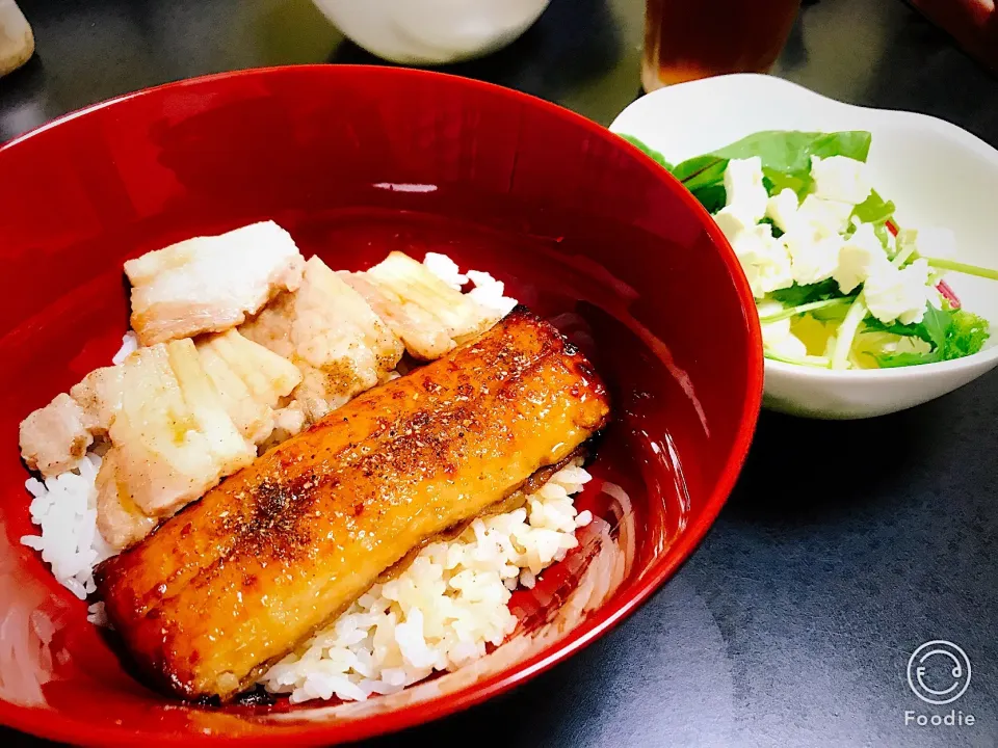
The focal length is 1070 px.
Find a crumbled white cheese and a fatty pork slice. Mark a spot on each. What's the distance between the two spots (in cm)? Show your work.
Crumbled white cheese: at (763, 260), depth ≈ 27.4 cm
Fatty pork slice: at (172, 430), depth ≈ 23.8 cm
Difference in the image plane ≈ 14.7 cm
Depth difference = 27.4 - 23.8 = 3.6 cm
Distance = sqrt(difference in the image plane^2 + depth difference^2) = sqrt(14.7^2 + 3.6^2) = 15.1 cm
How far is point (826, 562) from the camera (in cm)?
25.8
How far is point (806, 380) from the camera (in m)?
0.245
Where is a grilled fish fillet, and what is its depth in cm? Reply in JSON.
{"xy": [345, 508], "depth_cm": 22.5}
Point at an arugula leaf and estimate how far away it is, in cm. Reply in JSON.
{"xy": [773, 161], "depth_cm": 30.5}
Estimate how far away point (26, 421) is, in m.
0.246
